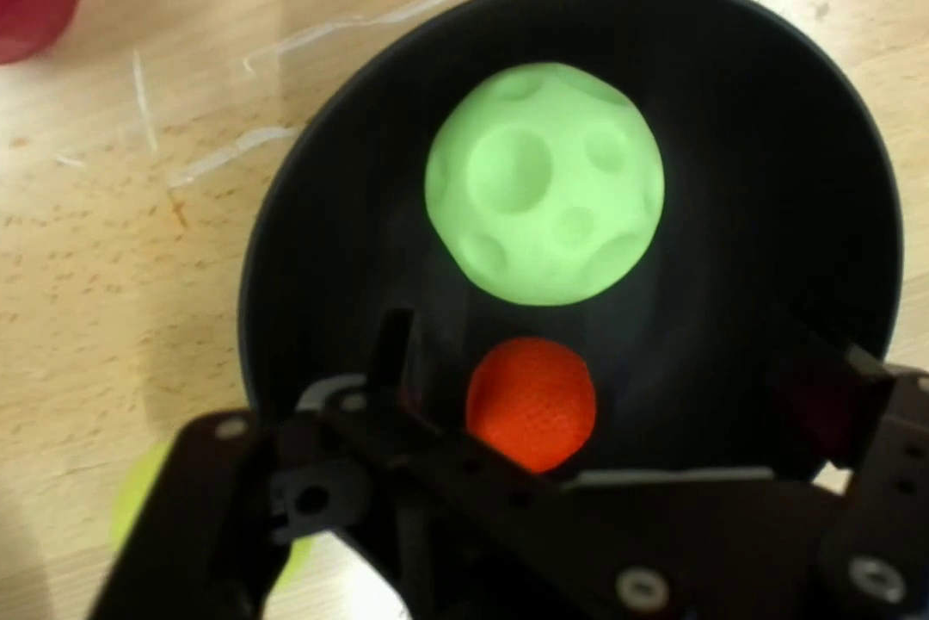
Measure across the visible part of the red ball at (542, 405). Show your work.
Real size ≈ 4.3 cm
Endpoints: (478, 365), (590, 436)
Apparent size = √((590 − 478)² + (436 − 365)²) = 133 px
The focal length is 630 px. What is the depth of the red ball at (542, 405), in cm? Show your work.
Distance = focal length × real size / apparent size = 630 × 4.3 / 133 = 20.4 cm
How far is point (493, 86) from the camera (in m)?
0.155
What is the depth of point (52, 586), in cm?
23.5
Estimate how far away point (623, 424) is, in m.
0.233
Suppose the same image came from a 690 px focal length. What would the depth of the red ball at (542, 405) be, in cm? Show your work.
Distance = focal length × real size / apparent size = 690 × 4.3 / 133 = 22.3 cm
